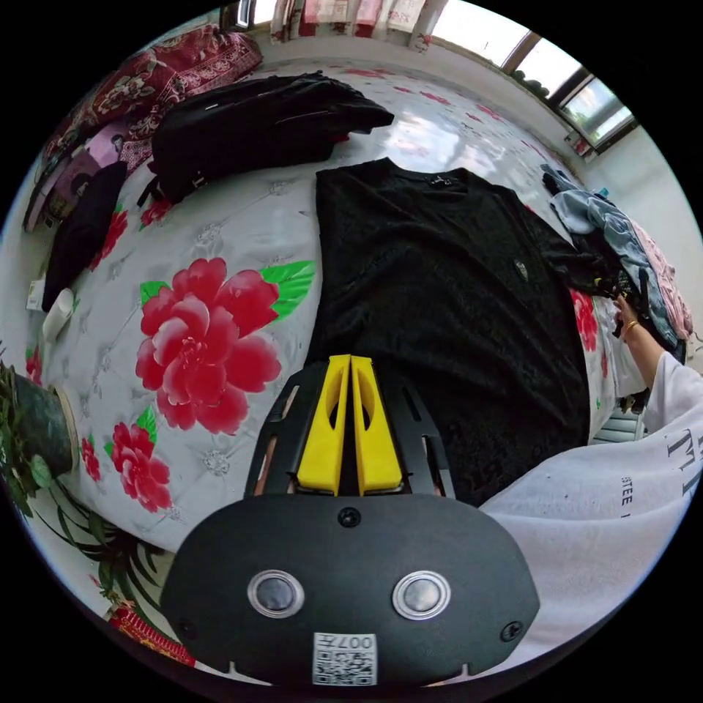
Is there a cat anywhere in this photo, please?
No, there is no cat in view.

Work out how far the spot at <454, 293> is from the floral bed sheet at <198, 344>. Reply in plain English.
The actual distance between the spot at <454, 293> and the floral bed sheet at <198, 344> is close to 309 mm.

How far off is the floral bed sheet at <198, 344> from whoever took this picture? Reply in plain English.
From the viewpoint of this photo, the floral bed sheet at <198, 344> is 187 mm away.

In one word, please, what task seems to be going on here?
Folding

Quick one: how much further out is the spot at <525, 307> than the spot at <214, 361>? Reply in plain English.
The depth of the spot at <525, 307> exceeds that of the spot at <214, 361> by 66 mm.

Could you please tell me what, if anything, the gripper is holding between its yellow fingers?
The gripper's yellow fingers are closed together and don't appear to be holding anything.

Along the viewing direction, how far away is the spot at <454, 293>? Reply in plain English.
In camera coordinates, the spot at <454, 293> has a depth of 236 mm.

